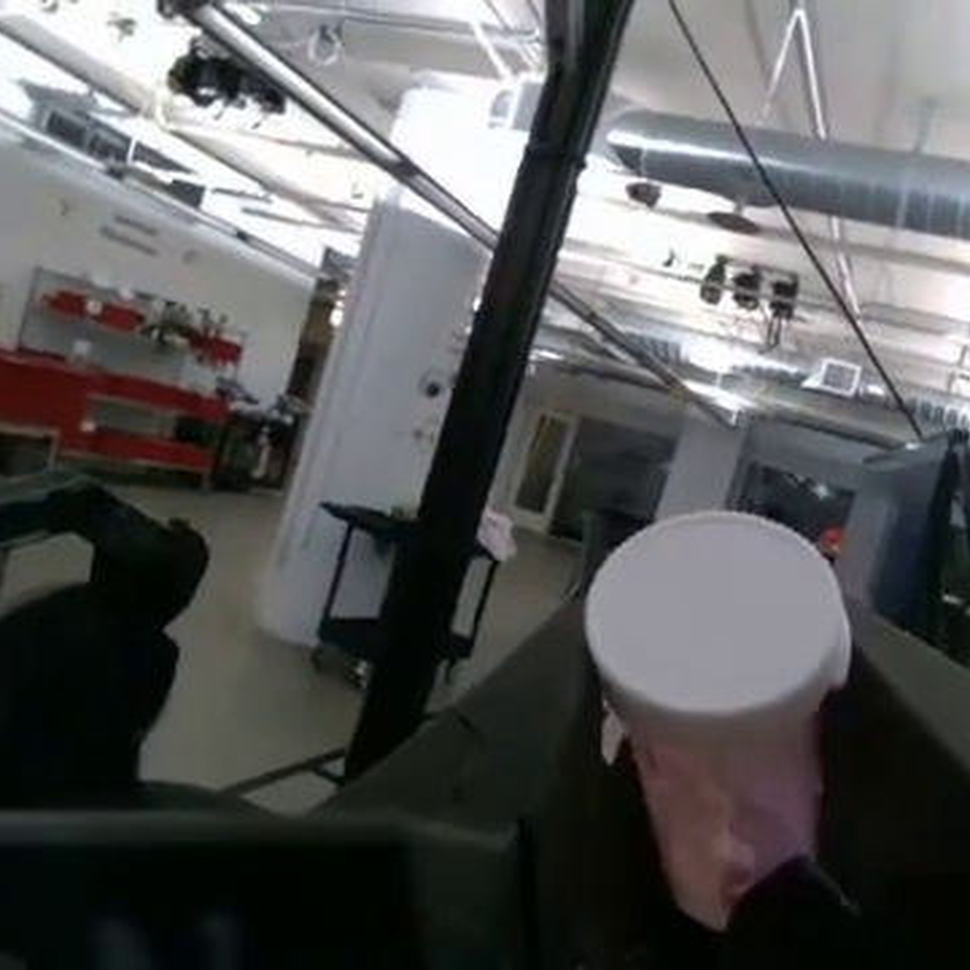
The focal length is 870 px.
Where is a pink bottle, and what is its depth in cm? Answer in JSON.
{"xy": [715, 604], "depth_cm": 8.8}
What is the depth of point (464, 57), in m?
3.670
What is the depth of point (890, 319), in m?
4.697
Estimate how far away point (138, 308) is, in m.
5.107
